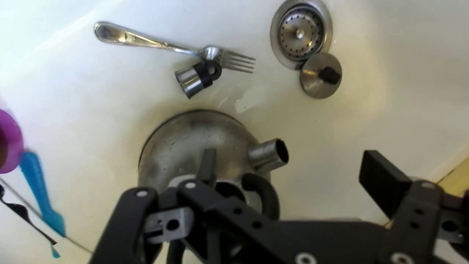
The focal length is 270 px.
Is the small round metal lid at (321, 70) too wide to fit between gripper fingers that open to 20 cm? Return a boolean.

False

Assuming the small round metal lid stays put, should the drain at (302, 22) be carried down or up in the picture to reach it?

down

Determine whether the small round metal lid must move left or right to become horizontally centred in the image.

left

